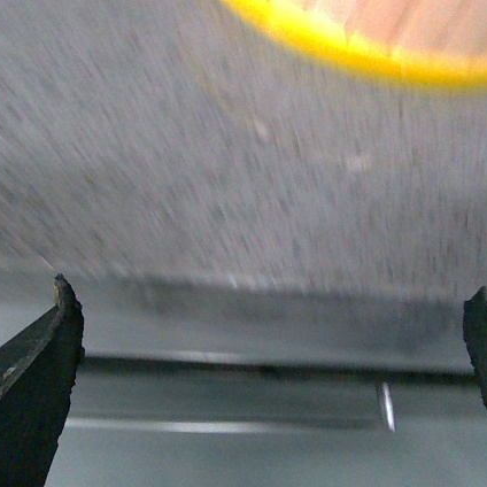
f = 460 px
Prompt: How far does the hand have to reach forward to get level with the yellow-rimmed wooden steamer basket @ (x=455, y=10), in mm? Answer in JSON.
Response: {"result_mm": 102}

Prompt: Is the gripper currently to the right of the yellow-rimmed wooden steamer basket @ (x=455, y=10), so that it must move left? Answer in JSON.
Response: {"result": false}

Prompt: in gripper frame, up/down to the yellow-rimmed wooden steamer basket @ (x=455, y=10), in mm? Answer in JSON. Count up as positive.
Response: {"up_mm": 52}

